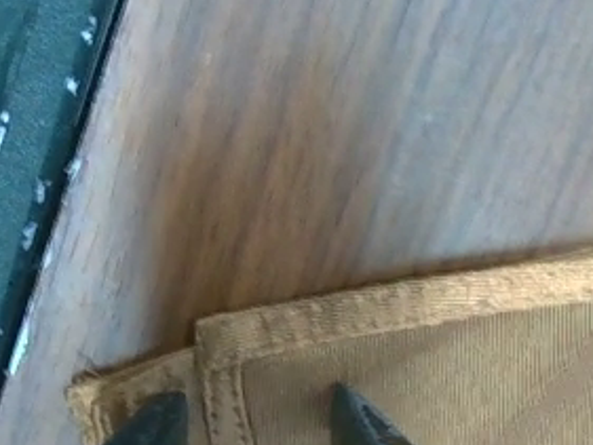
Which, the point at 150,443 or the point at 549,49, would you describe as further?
the point at 549,49

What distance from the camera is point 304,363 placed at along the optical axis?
0.482 ft

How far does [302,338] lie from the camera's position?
0.477ft

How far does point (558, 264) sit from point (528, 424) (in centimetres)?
3.2

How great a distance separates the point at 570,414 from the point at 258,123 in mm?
81

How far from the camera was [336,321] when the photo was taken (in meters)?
0.14

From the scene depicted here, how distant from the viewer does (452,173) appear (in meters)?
0.14

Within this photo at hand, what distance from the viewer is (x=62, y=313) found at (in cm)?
14.2

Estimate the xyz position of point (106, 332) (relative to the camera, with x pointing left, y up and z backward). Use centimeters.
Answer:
(3.3, -1.9, -14.3)

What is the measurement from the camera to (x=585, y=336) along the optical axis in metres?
0.15

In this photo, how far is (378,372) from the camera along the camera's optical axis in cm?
14.9

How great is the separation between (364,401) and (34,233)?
61mm

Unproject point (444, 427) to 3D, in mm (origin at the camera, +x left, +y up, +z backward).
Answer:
(-28, -38, -154)

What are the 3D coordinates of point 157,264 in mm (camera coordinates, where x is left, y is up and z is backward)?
(24, -7, -141)

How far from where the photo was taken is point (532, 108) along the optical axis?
141 mm

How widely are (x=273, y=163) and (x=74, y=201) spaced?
3.3 cm

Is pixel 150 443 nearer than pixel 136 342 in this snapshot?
Yes

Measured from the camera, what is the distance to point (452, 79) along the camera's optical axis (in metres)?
0.14

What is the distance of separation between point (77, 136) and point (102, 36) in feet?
0.05

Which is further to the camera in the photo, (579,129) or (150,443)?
(579,129)
